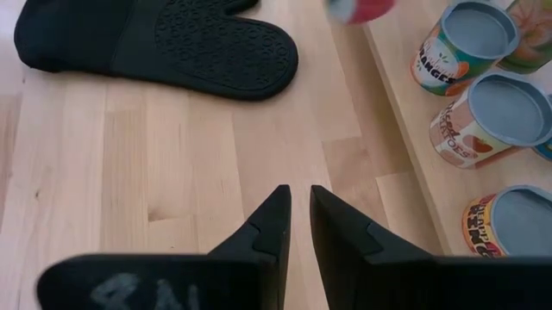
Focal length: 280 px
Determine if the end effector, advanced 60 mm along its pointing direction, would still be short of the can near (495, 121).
yes
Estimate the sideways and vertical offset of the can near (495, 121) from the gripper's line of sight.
The move is 157 mm to the right and 6 mm up.
